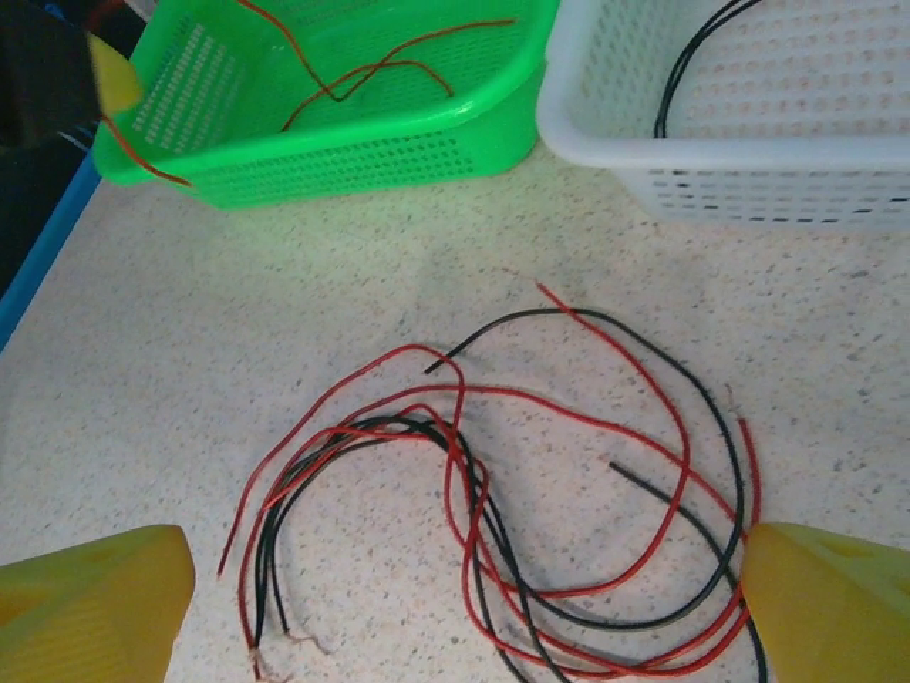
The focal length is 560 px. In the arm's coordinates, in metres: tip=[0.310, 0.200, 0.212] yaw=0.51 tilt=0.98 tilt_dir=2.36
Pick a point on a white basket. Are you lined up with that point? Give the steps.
White basket: at (765, 162)
Spot straight below the gripper: (627, 599)
Offset right in the picture ≈ 0.083 m
Offset up in the picture ≈ 0.138 m
Picture right, in the arm's axes = (cos(yaw), sin(yaw)) = (cos(0.51), sin(0.51)) = (0.873, 0.488)
Picture up, in the arm's axes = (-sin(yaw), cos(yaw)) = (-0.488, 0.873)
Move = offset right × picture right + offset up × picture up = 0.083 × (0.873, 0.488) + 0.138 × (-0.488, 0.873) = (0.005, 0.161) m
New position = tip + move = (0.310, 0.200) + (0.005, 0.161) = (0.315, 0.361) m
Length of the move = √(0.005² + 0.161²) = 0.161 m
Lined up (within 0.02 m)? 0.161 ≥ 0.02, so no
